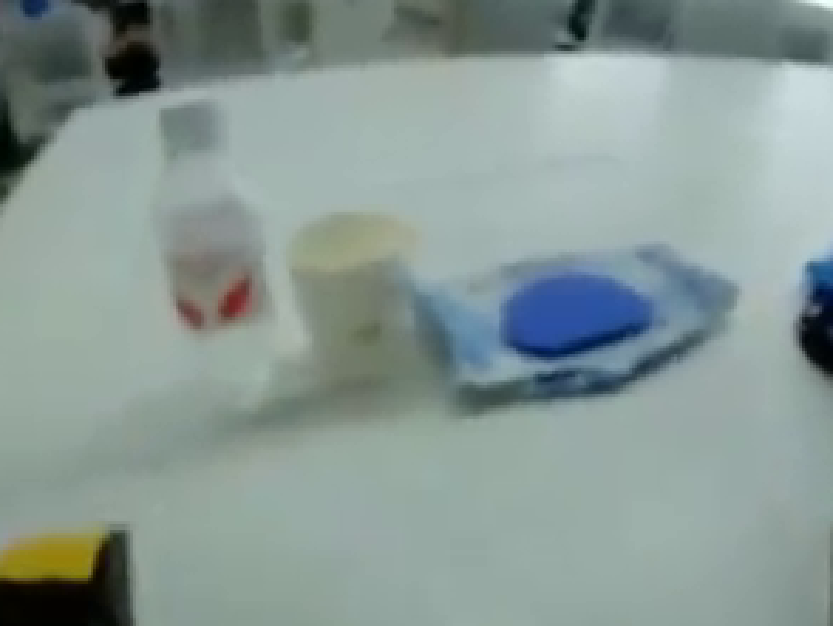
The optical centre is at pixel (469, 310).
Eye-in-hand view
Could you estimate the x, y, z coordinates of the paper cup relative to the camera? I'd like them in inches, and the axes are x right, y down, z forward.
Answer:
(-2.6, -0.6, 12.3)
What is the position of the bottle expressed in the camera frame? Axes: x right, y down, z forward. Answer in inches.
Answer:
(-5.5, -1.2, 11.7)
